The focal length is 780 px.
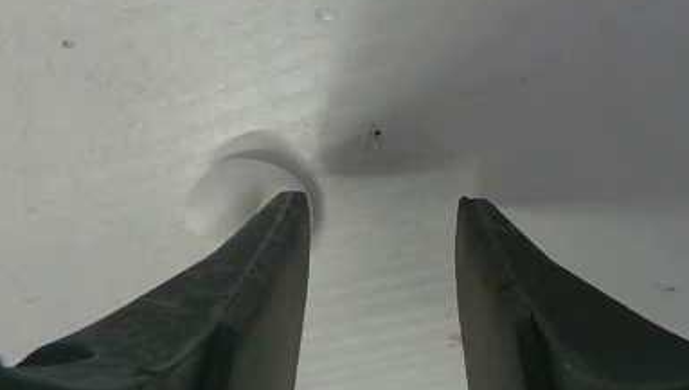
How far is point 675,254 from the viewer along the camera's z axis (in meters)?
0.16

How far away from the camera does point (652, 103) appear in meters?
0.14

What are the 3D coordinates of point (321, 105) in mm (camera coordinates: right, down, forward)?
(-4, -18, 154)

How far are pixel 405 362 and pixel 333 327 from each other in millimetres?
19

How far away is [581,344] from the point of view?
0.256ft

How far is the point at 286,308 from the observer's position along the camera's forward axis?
0.388 ft

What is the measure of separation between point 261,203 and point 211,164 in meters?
0.01

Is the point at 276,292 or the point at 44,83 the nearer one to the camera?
the point at 276,292

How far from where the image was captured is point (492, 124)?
0.15 meters

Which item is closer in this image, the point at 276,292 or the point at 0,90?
the point at 276,292

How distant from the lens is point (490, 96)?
14.6 cm

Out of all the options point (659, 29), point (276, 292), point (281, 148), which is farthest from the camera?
point (281, 148)

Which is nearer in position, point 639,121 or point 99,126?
point 639,121

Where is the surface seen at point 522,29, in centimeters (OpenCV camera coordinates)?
(3.2, -3.0, 13.8)

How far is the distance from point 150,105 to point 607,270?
3.97 inches

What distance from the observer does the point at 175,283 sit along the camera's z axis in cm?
10.1

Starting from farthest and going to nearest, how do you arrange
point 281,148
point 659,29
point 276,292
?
1. point 281,148
2. point 659,29
3. point 276,292

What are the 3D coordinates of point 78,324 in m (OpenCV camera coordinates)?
(-0.066, 0.032, 0.202)

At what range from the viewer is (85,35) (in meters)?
0.16

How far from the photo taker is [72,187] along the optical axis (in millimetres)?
178

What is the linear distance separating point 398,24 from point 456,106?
0.78 inches

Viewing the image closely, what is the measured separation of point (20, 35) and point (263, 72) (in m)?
0.05
